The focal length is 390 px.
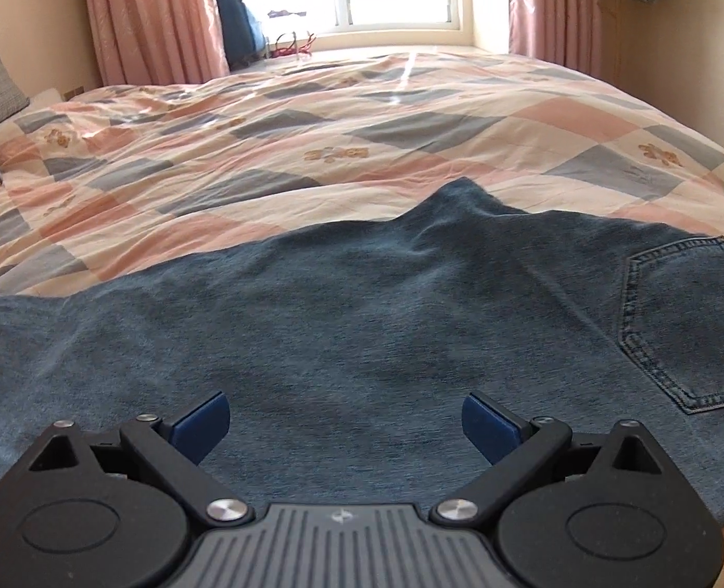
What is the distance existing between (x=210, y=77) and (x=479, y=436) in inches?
77.71

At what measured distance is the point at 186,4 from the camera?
4.318ft

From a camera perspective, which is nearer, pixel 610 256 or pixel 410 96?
pixel 610 256

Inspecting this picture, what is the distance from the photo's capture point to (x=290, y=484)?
15.7 cm

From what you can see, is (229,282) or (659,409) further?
(229,282)

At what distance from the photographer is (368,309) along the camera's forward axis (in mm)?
230

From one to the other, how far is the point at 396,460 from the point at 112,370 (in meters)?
0.18

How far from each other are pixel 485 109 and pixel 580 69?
159.3cm

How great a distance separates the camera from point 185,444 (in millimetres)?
97

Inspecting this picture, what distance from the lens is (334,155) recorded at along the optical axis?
47.5cm

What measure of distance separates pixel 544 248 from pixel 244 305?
0.20 m

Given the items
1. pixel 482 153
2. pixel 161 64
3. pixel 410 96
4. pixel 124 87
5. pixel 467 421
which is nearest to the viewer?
pixel 467 421

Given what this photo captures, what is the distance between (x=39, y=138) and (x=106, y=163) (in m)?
0.26

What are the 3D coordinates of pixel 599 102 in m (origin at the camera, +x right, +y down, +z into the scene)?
(0.414, -0.335, 0.525)

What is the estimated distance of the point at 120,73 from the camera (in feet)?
5.04

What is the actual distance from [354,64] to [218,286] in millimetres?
1070

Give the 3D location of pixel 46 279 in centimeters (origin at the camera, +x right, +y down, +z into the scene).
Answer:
(-33.3, -1.9, 31.3)

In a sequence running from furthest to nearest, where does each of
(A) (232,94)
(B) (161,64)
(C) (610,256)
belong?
(B) (161,64) > (A) (232,94) > (C) (610,256)

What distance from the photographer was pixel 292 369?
202 millimetres

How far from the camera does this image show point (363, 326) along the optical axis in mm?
222

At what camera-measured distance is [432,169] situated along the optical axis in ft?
1.45

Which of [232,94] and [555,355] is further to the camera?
[232,94]

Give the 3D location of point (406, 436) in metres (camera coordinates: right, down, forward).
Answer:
(0.021, 0.067, 0.174)
